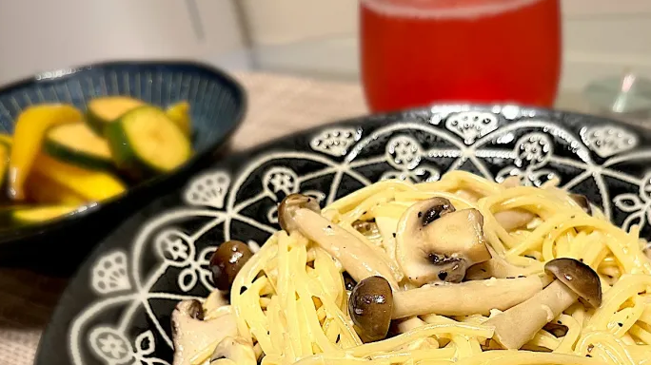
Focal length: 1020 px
[INFO] required jaw opening for the zucchini slice at (147, 143): 1.3 inches
[INFO] range to the zucchini slice at (147, 143): 14.8 inches
